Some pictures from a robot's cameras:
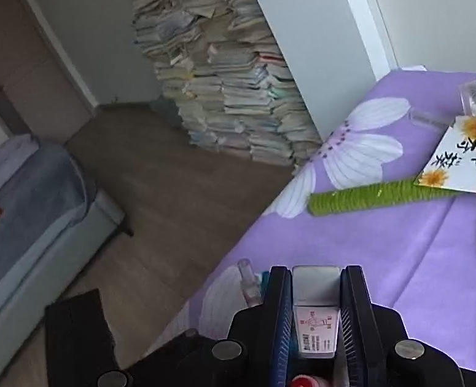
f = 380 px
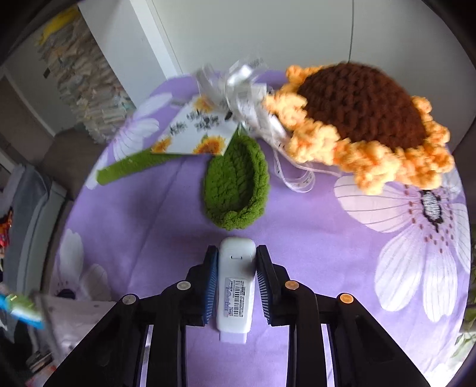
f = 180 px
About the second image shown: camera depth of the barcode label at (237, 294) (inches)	4.3
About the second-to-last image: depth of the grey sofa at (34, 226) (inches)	51.8
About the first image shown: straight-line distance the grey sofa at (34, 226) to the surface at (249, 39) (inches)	40.8
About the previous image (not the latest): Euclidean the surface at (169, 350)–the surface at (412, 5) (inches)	26.7
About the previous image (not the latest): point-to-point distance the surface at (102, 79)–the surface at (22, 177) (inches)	75.8
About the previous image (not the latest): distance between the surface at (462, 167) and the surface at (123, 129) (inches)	106.6
